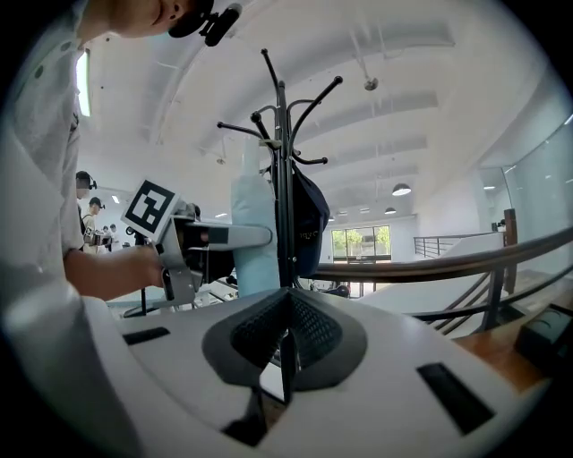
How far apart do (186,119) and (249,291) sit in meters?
3.77

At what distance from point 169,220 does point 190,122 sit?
3.75 metres

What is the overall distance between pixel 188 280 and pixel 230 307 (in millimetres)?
109

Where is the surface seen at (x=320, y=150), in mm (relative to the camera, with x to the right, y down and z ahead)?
(1011, -2259, 3754)

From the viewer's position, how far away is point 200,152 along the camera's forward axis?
10.864 feet

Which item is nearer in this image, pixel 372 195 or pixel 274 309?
pixel 274 309

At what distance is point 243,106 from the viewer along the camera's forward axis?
2.16m

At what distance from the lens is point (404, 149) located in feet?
9.64

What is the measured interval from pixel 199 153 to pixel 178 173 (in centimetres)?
100.3

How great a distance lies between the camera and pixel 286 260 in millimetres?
299

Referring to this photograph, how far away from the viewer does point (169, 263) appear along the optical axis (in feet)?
0.40

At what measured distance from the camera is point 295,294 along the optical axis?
99 millimetres

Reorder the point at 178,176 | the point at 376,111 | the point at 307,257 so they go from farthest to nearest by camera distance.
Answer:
the point at 178,176 > the point at 376,111 > the point at 307,257

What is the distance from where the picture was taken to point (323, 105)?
7.548 ft

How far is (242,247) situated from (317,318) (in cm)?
11.4

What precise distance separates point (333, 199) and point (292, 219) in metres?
6.24

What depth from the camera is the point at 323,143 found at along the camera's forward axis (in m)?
3.47

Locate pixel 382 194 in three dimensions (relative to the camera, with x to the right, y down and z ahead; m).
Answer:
(4.097, -1.311, 5.070)

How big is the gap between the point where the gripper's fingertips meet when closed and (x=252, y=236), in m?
0.08

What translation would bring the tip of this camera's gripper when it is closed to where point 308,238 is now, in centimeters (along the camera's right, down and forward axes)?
(5.5, -2.2, 20.1)

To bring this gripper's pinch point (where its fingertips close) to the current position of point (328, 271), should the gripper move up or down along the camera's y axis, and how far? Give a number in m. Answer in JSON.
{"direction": "down", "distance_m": 0.167}

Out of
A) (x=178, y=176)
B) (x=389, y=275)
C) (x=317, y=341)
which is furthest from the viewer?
(x=178, y=176)

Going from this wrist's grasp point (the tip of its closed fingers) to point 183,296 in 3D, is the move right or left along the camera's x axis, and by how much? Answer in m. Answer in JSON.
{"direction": "left", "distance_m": 0.121}

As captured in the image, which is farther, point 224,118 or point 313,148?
point 313,148

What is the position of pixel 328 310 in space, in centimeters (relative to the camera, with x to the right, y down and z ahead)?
(2.5, 5.3, 7.3)

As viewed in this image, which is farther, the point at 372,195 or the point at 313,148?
the point at 372,195

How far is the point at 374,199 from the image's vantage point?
17.800ft
